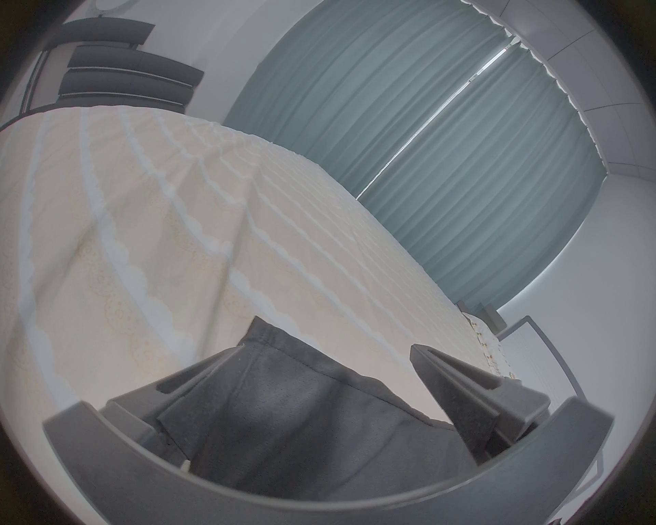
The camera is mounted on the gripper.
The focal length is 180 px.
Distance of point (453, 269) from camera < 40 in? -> nope
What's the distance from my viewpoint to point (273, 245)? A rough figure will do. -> 8 in
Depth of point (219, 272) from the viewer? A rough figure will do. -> 5 in
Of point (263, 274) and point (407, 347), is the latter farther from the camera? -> yep
